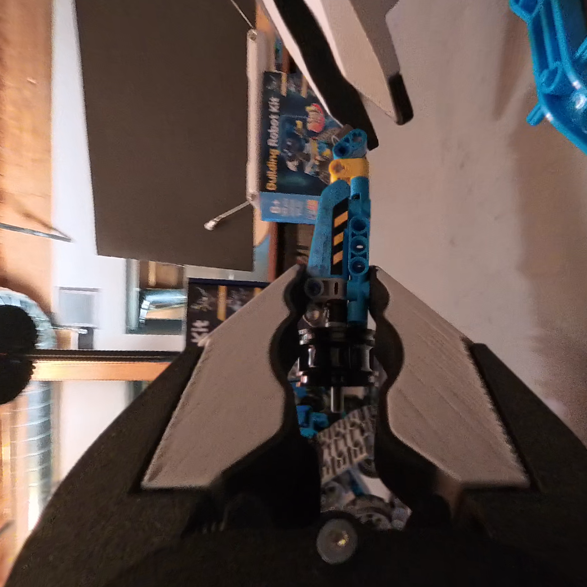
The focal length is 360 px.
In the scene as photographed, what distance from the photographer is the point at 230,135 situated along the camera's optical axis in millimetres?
518

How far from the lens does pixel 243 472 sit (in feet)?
0.21

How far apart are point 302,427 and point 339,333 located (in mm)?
154

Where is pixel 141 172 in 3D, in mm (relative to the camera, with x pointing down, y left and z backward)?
(-177, 219, -586)

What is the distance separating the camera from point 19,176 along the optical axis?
12.805ft

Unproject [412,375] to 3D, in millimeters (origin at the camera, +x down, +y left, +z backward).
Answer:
(19, -28, -81)

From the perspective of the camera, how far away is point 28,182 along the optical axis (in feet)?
12.83

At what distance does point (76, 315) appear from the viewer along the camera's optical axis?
398.1cm

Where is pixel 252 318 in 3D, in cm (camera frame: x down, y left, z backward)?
(0.7, 1.0, -10.6)

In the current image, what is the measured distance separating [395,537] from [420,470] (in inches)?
0.70

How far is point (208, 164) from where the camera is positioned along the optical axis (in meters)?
0.54

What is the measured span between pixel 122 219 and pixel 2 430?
4.38m

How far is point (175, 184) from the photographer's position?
0.57 meters

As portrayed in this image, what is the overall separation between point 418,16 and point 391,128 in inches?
3.16

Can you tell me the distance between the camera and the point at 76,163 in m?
3.95

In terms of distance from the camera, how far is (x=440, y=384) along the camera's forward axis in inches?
3.06
